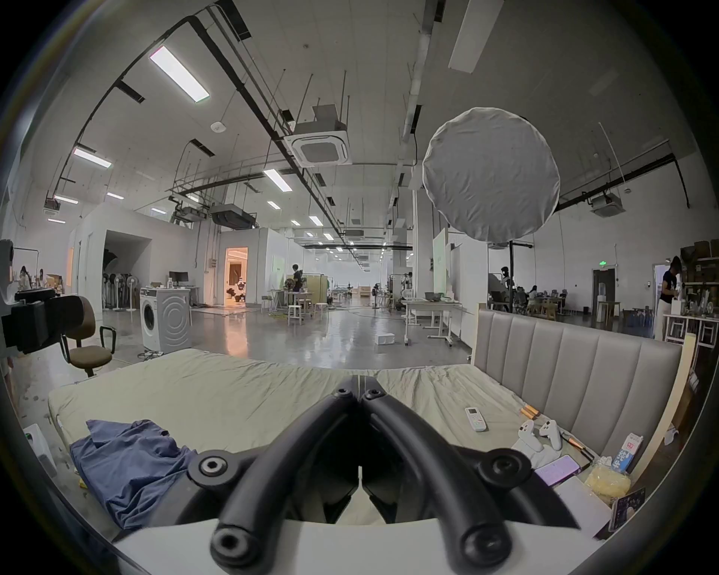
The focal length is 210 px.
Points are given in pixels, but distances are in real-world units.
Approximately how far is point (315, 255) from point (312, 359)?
605.8 cm

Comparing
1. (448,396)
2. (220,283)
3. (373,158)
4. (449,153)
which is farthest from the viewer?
(220,283)

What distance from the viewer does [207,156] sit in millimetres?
5054

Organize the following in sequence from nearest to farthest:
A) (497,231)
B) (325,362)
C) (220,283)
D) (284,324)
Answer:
(497,231)
(325,362)
(284,324)
(220,283)

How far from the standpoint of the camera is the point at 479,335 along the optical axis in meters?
1.09

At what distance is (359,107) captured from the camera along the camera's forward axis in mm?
3942

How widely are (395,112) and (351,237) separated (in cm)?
500.0

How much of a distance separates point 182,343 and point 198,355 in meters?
1.79

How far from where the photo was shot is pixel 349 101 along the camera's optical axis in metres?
3.73

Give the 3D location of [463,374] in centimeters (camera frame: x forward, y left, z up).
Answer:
(101.5, -56.4, -47.3)

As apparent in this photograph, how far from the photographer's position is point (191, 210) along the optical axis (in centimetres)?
571.2

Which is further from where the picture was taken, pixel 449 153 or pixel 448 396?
pixel 449 153

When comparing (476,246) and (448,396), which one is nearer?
(448,396)

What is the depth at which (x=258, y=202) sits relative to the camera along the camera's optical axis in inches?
296.01

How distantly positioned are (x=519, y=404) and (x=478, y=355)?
476mm

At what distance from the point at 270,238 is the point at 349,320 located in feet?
13.80

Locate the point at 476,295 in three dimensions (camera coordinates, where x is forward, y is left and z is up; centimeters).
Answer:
(283.0, -171.7, -11.5)

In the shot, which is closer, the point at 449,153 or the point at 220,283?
the point at 449,153

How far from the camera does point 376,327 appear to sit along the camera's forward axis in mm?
4993

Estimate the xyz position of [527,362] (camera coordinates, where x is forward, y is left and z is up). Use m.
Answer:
(0.665, -0.693, -0.309)

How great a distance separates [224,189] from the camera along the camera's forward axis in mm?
6723

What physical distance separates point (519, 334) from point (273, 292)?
7.22 meters

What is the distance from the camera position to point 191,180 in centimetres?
589.5
